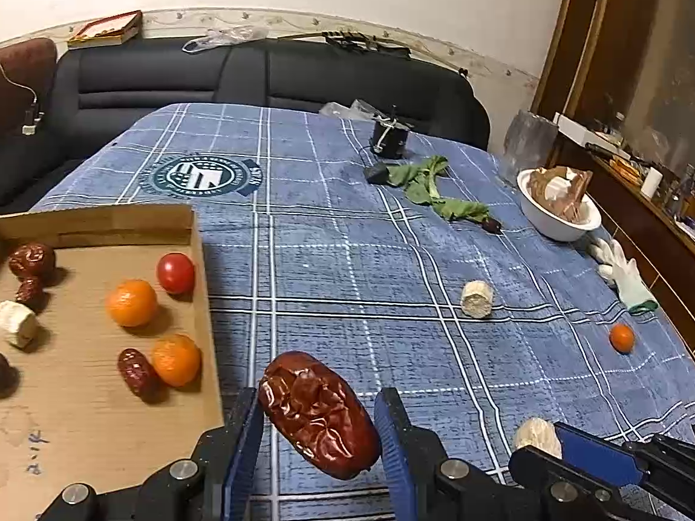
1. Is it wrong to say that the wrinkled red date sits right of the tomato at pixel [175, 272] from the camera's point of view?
No
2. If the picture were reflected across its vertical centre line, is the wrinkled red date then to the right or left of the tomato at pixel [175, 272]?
Left
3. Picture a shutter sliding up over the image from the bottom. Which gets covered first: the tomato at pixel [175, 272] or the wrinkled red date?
The wrinkled red date
